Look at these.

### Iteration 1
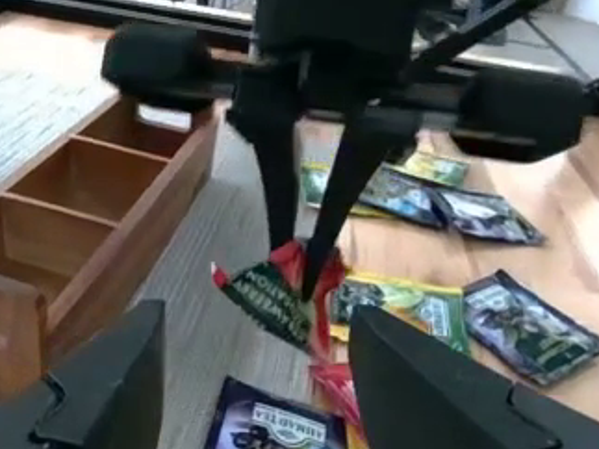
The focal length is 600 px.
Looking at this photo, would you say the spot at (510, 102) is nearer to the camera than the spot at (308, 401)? Yes
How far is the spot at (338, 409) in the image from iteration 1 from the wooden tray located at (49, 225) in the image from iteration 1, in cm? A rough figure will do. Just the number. 17
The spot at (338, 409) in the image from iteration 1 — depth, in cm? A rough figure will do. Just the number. 29

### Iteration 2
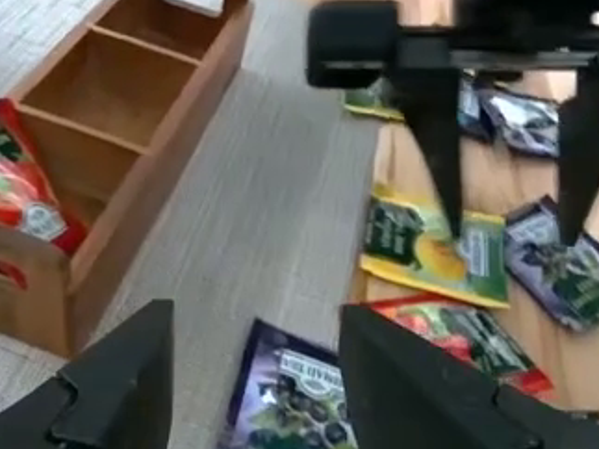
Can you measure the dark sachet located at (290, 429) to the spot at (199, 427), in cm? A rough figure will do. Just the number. 4
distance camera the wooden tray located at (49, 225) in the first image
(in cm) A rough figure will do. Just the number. 29

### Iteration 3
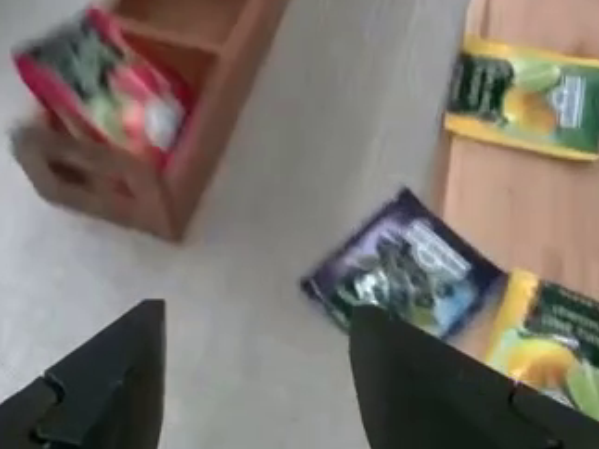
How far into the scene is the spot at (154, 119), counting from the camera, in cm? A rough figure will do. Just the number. 27
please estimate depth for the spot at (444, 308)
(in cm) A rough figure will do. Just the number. 29
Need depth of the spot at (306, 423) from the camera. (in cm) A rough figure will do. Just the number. 26

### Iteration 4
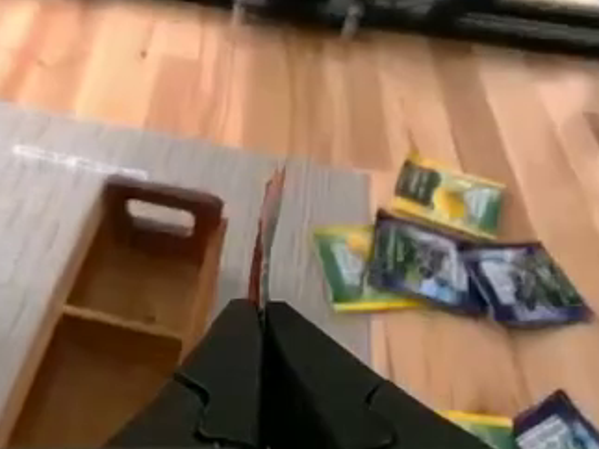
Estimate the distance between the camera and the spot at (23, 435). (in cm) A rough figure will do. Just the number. 26

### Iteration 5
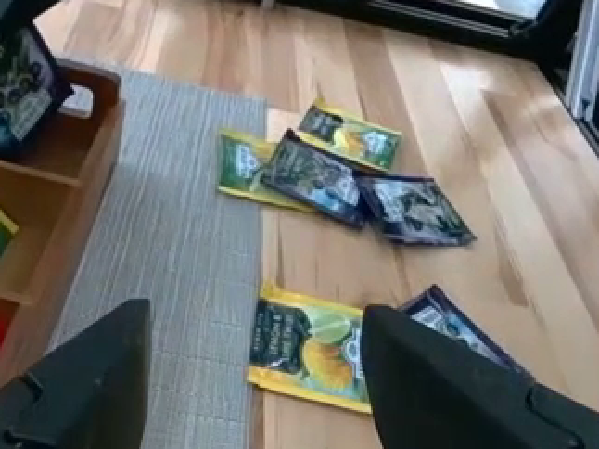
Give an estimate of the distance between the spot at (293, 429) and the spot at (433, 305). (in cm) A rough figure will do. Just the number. 13
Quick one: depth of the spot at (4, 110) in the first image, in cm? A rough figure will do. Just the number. 48
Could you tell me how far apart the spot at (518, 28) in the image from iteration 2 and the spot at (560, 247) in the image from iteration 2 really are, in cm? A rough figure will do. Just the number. 14

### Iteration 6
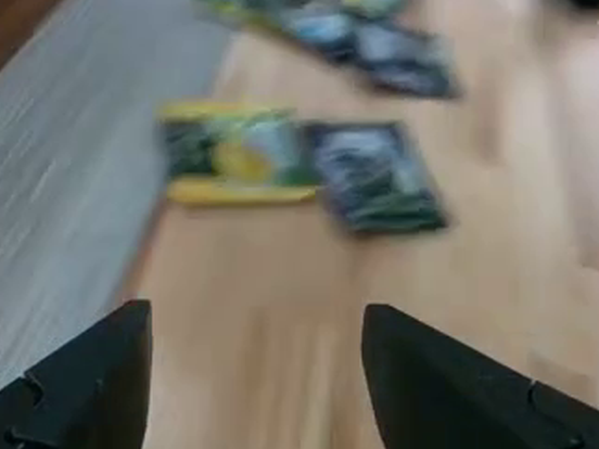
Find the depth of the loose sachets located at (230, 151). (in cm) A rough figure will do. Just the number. 31
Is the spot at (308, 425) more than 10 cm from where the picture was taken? Yes
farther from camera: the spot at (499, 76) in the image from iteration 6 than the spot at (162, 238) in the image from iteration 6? Yes
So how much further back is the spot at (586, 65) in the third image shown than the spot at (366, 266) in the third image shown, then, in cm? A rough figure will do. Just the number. 6
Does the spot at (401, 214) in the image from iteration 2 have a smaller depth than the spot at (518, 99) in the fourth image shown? Yes
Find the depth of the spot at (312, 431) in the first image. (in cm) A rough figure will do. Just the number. 27
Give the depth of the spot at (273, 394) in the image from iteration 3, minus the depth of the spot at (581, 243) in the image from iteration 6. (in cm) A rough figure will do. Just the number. -10
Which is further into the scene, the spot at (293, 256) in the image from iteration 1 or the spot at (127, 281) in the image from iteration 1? spot at (127, 281) in the image from iteration 1
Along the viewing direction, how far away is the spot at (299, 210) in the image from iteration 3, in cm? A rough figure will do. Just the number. 31
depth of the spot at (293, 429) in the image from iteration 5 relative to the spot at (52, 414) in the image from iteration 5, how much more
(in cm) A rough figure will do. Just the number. 23
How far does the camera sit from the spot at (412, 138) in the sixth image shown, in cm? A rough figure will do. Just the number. 37
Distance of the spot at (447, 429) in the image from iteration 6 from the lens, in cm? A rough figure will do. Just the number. 8
